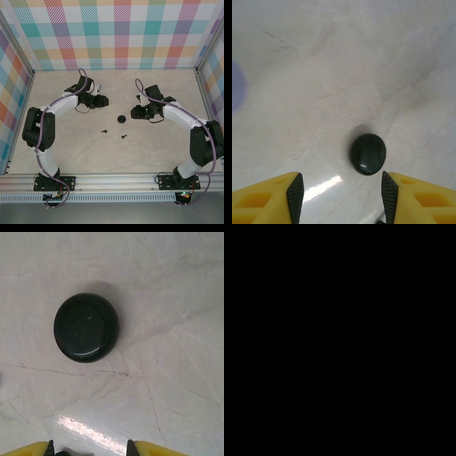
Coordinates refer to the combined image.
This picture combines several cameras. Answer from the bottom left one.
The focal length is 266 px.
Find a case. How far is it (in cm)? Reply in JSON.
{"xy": [86, 327], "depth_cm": 18.1}
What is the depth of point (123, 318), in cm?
18.6
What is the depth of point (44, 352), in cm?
22.2
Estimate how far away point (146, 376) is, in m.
0.181
